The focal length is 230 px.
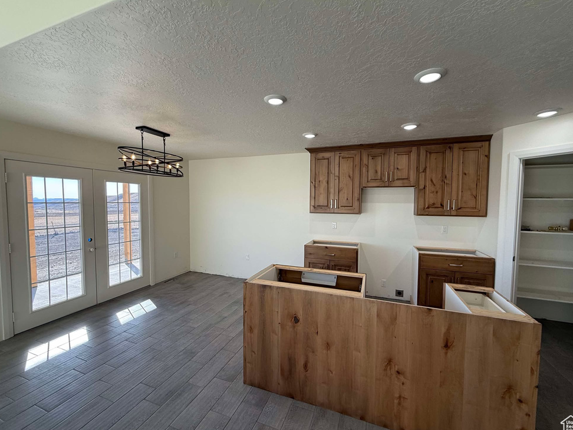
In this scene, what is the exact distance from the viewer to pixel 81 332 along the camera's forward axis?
2779 millimetres

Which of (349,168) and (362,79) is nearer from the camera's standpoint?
(362,79)

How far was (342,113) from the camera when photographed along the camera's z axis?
7.60 ft

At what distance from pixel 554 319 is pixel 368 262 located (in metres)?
2.47

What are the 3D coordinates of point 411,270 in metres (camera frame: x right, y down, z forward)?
(2.02, 0.90, 3.73)

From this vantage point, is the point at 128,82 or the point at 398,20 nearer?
the point at 398,20

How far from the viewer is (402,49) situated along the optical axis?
1.31 meters

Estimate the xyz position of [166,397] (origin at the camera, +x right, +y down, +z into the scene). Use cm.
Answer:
(-101, 152, 191)

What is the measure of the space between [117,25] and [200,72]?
0.49 metres

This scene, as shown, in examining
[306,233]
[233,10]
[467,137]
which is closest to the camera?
[233,10]

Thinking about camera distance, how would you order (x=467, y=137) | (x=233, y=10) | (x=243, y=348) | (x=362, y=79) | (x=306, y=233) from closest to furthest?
(x=233, y=10) < (x=362, y=79) < (x=243, y=348) < (x=467, y=137) < (x=306, y=233)

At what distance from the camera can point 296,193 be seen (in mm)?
4309

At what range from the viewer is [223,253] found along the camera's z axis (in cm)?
500

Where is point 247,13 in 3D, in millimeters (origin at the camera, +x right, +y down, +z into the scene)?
(-181, -938, 1062)

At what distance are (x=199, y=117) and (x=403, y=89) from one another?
1.94 m

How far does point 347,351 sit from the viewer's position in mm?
1750

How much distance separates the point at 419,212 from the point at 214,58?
10.7 feet

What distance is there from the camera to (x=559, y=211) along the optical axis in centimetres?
298

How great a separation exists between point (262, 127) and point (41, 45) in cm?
184

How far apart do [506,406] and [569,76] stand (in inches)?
88.2

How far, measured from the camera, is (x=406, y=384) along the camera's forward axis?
162 cm

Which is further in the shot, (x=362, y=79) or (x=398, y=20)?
(x=362, y=79)

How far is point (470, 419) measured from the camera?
4.93ft
